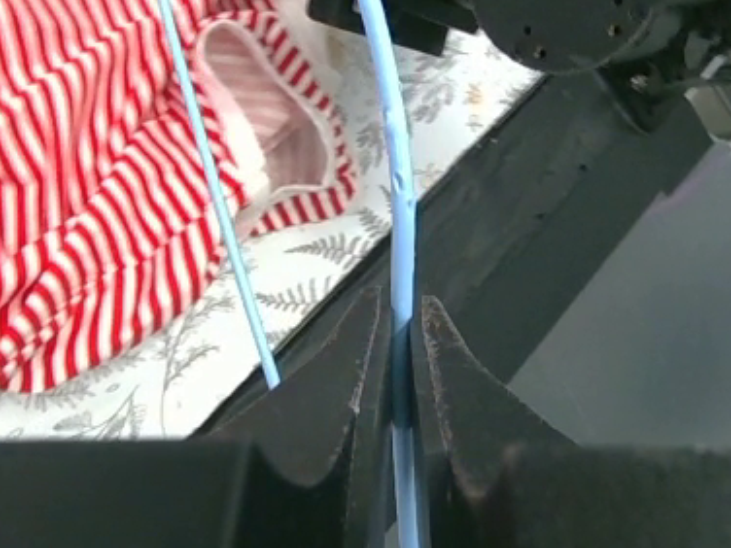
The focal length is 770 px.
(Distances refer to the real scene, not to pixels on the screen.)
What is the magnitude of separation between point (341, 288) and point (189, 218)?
118mm

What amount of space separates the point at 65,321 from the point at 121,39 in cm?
13.0

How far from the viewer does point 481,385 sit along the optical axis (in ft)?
0.313

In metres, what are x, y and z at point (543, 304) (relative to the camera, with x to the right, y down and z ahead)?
(0.115, 0.019, 0.489)

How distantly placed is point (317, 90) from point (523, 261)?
0.184 metres

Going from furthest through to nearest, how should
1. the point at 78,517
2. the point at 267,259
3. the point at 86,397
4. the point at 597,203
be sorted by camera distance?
the point at 597,203, the point at 267,259, the point at 86,397, the point at 78,517

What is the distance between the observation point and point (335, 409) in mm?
89

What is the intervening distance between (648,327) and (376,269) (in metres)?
0.214

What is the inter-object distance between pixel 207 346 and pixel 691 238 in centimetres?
35.3

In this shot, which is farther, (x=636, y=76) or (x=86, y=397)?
(x=636, y=76)

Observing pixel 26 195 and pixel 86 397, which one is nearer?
pixel 26 195

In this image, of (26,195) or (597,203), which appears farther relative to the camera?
(597,203)

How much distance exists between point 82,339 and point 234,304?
0.094 metres

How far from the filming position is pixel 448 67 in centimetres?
45.7

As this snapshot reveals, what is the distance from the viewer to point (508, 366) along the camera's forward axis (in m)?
0.479

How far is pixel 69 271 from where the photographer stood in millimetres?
323

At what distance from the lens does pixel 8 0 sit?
32.5 cm

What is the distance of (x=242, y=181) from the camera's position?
13.30 inches

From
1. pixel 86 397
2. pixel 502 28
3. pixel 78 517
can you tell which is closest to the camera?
pixel 78 517

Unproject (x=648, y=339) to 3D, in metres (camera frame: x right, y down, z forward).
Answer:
(0.198, 0.045, 0.528)

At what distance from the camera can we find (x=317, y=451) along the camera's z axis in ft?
0.245

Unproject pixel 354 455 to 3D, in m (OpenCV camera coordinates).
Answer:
(-0.001, 0.020, 0.086)

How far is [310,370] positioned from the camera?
0.102 meters
